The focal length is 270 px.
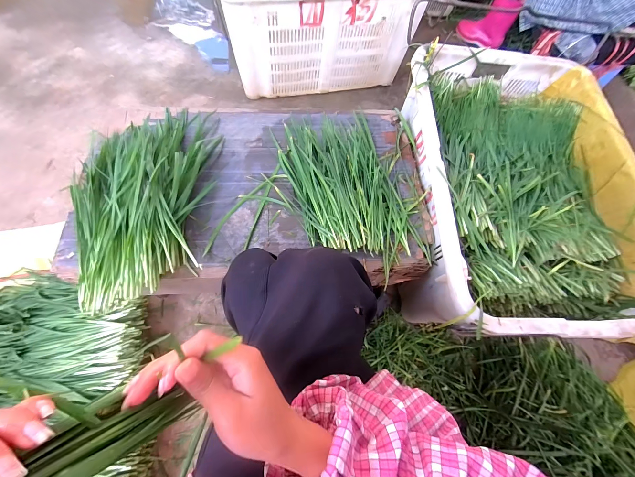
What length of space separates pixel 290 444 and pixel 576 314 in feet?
2.355

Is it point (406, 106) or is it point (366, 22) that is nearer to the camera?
point (406, 106)

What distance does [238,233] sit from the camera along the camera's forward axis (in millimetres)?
537

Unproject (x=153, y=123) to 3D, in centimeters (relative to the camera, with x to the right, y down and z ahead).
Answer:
(-38.0, -26.5, 63.5)

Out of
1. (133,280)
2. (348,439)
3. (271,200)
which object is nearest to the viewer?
(348,439)

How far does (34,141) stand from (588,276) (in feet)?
5.233

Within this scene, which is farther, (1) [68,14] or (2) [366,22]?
(1) [68,14]

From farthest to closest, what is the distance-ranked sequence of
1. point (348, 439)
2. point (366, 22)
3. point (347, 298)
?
point (366, 22) > point (347, 298) > point (348, 439)

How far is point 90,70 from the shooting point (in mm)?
1069

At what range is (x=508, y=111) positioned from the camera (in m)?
0.744

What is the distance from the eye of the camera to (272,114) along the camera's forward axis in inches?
26.32

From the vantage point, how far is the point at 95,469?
15.0cm

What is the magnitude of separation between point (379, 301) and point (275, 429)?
0.521 m

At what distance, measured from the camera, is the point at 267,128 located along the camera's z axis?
2.132 feet

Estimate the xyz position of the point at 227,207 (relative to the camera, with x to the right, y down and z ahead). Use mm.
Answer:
(-182, -63, 559)

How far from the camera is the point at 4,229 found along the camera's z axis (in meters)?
0.782

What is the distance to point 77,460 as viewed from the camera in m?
0.144

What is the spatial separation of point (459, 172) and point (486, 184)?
62mm

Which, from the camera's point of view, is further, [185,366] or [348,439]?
[348,439]

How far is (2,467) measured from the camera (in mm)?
107

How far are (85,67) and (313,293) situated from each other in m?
1.393

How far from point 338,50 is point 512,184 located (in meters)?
0.711

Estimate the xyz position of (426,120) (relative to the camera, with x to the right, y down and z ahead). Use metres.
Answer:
(0.240, -0.259, 0.604)
